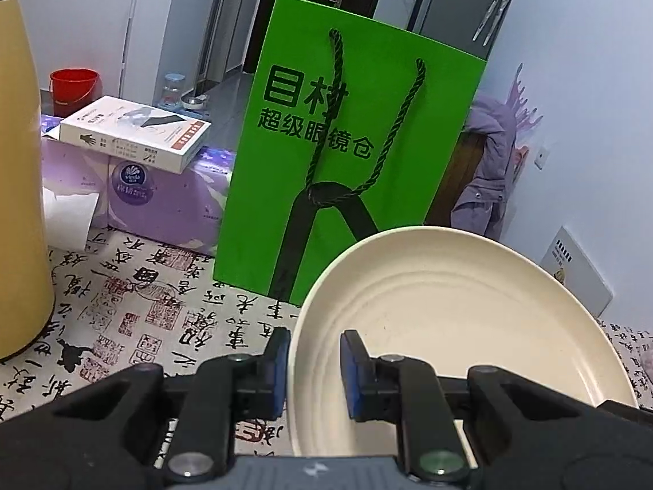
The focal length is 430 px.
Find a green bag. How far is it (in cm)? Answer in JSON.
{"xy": [359, 106], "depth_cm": 32.1}
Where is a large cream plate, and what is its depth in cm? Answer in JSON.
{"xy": [455, 301], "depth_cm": 20.9}
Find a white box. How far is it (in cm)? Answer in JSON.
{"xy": [117, 127], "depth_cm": 35.8}
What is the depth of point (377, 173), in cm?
32.2
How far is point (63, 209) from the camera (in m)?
0.360
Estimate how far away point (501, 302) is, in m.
0.215
